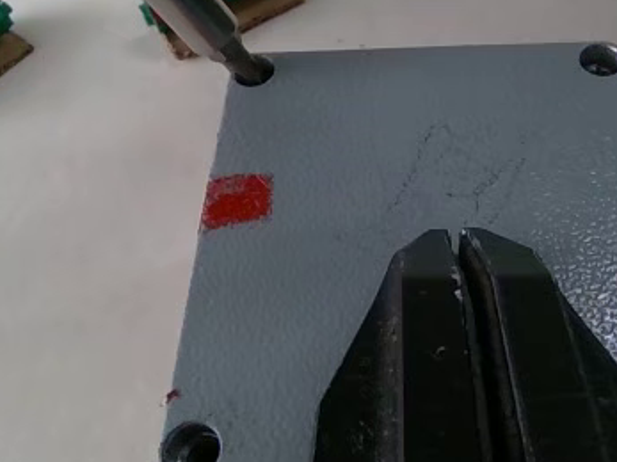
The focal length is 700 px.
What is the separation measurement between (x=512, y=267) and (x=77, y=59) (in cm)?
17.3

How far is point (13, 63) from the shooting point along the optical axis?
222 mm

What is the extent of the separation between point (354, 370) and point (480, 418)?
1.7cm

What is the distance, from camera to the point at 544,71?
0.390ft

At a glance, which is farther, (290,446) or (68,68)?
(68,68)

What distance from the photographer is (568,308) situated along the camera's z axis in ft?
0.26

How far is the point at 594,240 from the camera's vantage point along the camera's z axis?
0.332 ft

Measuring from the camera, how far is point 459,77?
4.76 inches

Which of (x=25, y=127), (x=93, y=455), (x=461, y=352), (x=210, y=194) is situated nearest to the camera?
(x=461, y=352)

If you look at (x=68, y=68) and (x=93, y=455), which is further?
(x=68, y=68)

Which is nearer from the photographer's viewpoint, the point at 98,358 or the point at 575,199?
the point at 575,199

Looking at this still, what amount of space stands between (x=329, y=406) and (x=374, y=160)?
0.05 metres

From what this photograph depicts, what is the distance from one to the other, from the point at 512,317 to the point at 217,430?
0.04m

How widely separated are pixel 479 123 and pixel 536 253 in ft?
0.09

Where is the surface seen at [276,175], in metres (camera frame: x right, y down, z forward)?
(-0.005, -0.009, 0.116)

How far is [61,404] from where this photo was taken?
166 millimetres

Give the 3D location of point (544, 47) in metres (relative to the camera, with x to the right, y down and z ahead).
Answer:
(0.043, -0.034, 0.122)

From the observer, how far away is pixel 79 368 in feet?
0.56

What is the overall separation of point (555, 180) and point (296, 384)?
0.05m

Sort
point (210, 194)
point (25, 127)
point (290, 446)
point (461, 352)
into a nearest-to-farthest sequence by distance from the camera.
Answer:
point (461, 352)
point (290, 446)
point (210, 194)
point (25, 127)

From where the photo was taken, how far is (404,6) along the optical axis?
211 millimetres

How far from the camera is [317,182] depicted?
11.3 centimetres

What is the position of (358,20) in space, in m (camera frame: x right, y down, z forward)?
(0.015, -0.064, 0.211)
